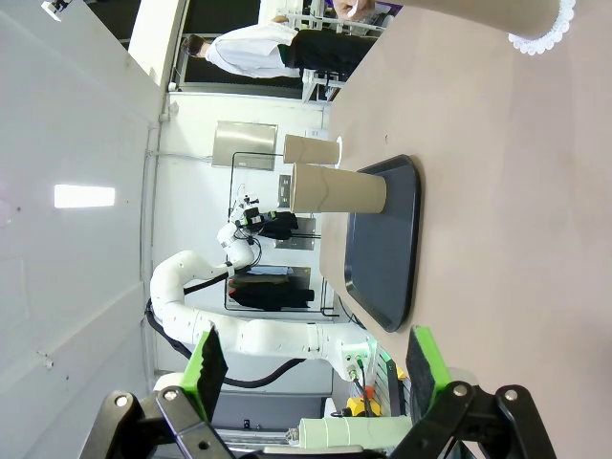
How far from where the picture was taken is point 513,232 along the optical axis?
264 millimetres

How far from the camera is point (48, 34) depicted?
63.10 inches

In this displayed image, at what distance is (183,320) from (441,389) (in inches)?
38.72

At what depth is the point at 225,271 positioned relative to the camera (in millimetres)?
1277

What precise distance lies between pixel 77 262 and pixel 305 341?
8.079 feet

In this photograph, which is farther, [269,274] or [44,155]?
[269,274]

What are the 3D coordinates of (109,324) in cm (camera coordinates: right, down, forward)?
(-203.2, 86.6, 302.1)

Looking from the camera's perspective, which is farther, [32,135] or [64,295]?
[64,295]

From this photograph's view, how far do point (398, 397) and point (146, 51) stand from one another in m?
4.528

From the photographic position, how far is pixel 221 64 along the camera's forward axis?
7.607 ft

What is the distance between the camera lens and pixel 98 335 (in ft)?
9.112

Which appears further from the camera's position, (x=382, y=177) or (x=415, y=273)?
(x=382, y=177)

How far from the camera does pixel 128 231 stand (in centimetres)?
346.4

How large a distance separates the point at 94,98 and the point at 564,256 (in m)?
3.318

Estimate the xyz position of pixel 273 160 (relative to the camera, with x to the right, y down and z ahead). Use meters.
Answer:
(-0.471, -0.996, 4.310)

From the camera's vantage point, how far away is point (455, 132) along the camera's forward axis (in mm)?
361

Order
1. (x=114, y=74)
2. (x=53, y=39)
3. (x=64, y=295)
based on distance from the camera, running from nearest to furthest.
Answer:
1. (x=53, y=39)
2. (x=64, y=295)
3. (x=114, y=74)

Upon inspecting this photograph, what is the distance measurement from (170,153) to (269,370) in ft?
10.219

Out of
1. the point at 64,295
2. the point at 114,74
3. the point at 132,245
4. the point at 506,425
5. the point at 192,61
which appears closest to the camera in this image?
the point at 506,425

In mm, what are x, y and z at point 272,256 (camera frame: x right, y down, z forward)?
(-489, 226, 4328)

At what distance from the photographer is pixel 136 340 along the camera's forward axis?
3.680m

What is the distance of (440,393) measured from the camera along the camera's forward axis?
9.3cm

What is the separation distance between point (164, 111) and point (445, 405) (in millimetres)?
4765
